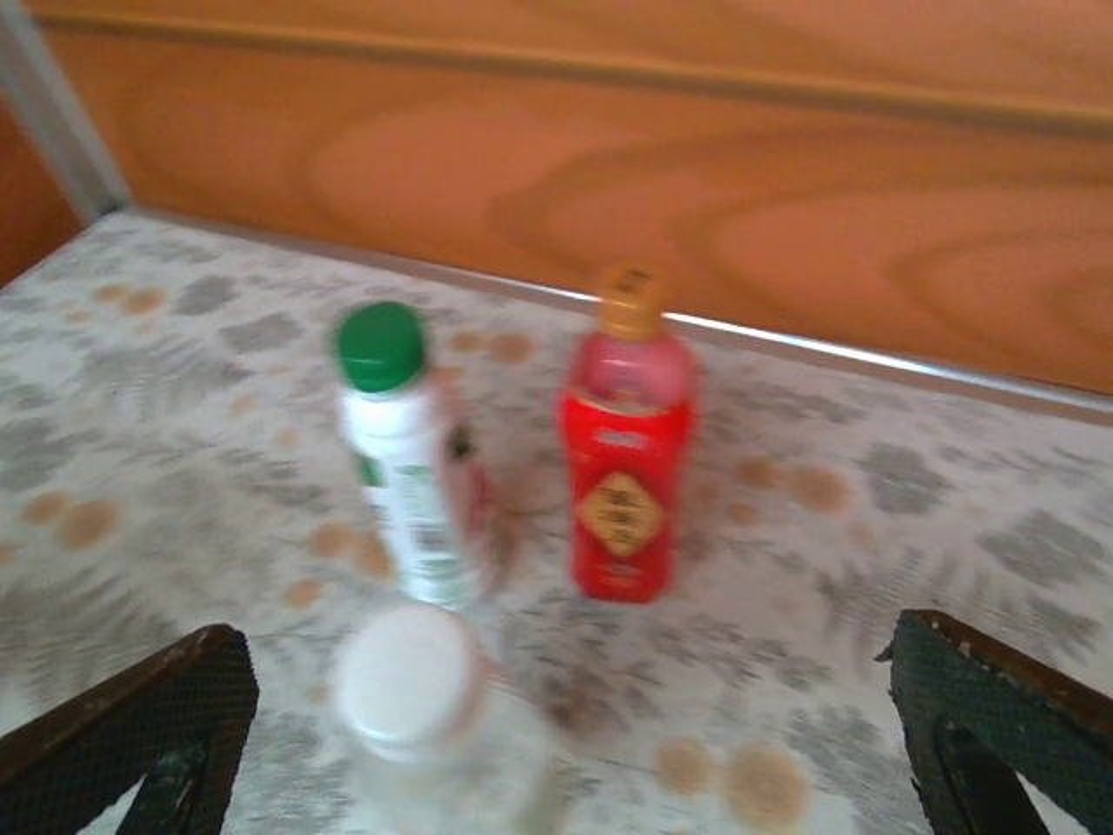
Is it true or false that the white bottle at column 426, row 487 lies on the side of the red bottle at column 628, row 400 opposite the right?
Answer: true
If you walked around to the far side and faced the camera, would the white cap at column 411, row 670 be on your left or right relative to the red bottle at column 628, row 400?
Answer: right
